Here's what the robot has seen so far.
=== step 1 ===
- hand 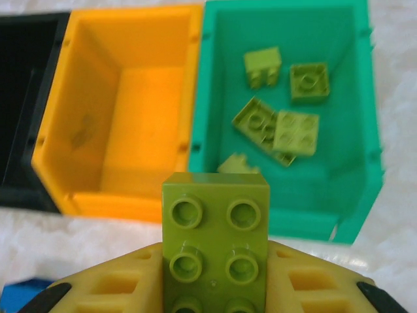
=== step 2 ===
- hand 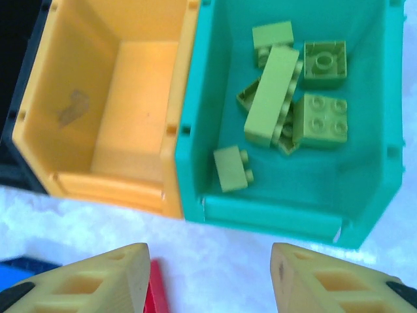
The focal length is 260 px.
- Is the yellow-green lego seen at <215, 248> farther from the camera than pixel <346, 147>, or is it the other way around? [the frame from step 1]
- pixel <346, 147>
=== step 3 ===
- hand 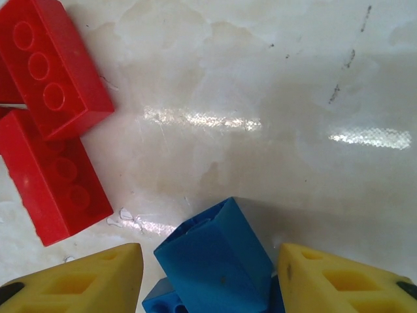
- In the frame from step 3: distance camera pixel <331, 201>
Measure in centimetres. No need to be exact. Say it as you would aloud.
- eleven centimetres
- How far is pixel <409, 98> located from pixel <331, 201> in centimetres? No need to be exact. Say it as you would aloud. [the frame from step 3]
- five centimetres
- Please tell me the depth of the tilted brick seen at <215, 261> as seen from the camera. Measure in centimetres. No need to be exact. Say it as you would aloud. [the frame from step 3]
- ten centimetres
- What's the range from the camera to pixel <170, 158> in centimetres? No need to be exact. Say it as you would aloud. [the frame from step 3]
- thirteen centimetres
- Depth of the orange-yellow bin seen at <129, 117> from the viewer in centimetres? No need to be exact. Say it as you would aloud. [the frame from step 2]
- twenty-five centimetres
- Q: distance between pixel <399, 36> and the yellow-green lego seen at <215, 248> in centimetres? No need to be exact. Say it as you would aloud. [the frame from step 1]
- thirty centimetres
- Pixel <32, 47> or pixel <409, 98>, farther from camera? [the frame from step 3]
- pixel <32, 47>
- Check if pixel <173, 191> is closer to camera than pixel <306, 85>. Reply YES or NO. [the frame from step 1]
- YES
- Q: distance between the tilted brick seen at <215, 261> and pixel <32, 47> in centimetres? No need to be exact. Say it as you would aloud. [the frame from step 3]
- thirteen centimetres
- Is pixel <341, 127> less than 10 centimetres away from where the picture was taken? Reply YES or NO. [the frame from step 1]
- NO
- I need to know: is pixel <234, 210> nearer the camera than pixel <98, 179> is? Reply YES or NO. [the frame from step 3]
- YES
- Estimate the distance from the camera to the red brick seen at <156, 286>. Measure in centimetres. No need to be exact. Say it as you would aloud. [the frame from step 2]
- twenty centimetres
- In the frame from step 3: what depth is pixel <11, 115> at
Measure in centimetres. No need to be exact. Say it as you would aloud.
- twelve centimetres
